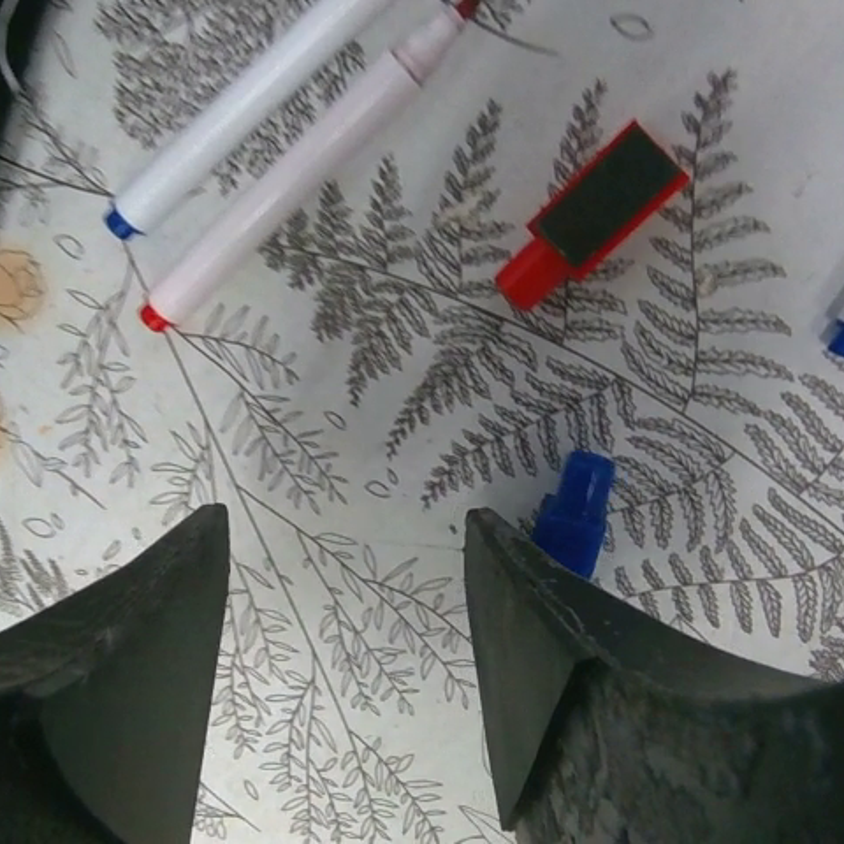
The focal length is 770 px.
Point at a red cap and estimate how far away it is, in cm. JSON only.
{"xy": [537, 271], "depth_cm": 13.2}
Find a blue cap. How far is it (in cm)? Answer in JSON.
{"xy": [574, 510], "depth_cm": 13.8}
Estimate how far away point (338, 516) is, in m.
0.164
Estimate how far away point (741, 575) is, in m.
0.140
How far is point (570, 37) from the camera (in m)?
0.128
